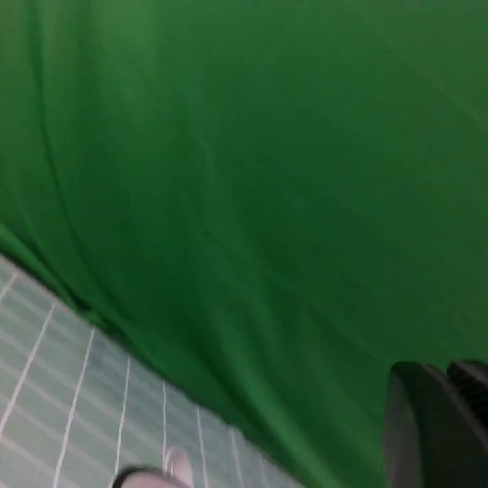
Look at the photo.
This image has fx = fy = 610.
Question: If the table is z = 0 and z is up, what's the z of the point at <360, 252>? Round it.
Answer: approx. 9 in

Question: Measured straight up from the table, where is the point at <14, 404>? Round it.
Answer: approx. 0 in

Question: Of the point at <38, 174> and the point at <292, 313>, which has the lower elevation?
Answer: the point at <38, 174>

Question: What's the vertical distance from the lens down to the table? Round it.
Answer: approx. 10 in

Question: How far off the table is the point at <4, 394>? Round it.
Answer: approx. 0 in

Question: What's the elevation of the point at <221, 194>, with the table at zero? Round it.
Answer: approx. 7 in

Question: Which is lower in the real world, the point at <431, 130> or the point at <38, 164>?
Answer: the point at <38, 164>

